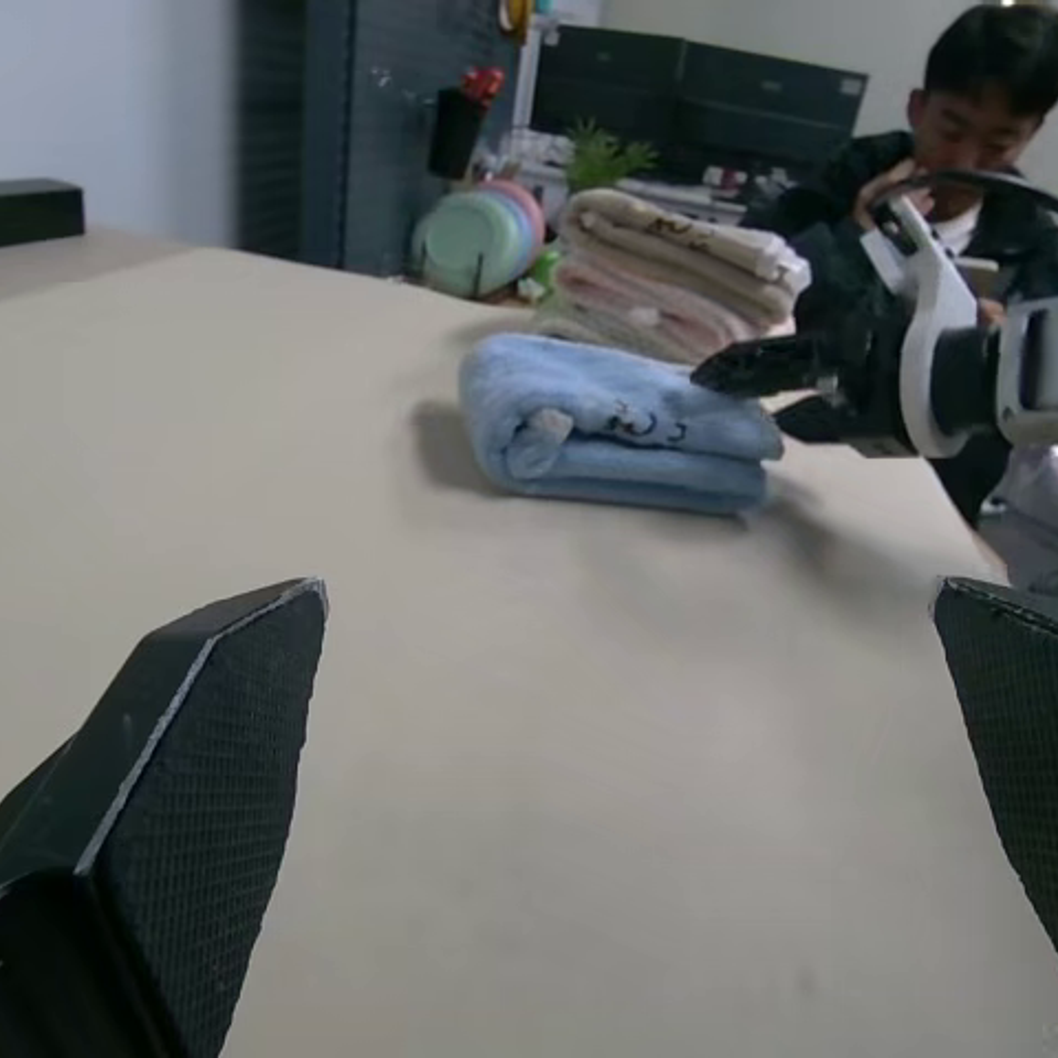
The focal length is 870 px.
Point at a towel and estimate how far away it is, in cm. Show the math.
Pixel: (571, 419)
Opposite edges: (463, 407), (781, 443)
Size in pixels = √((781 − 463)² + (443 − 407)²) = 320 px
Actual size ≈ 15.3 cm
Depth = focal length × actual size ÷ size in pixels = 870 × 15.3 ÷ 320 = 41.6 cm
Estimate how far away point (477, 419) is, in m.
0.403
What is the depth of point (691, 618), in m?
0.325
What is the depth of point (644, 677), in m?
0.284
